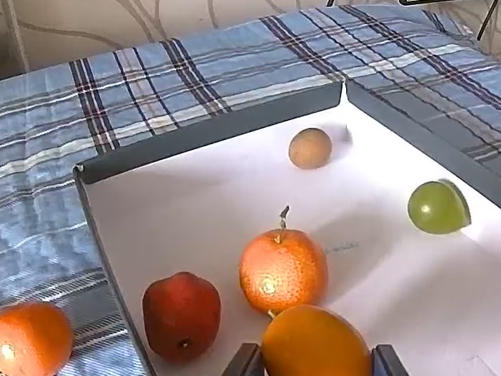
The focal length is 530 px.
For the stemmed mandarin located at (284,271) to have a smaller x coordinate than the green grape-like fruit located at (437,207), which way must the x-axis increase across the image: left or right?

right

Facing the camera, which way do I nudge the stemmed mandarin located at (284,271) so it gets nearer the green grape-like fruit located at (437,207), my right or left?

left

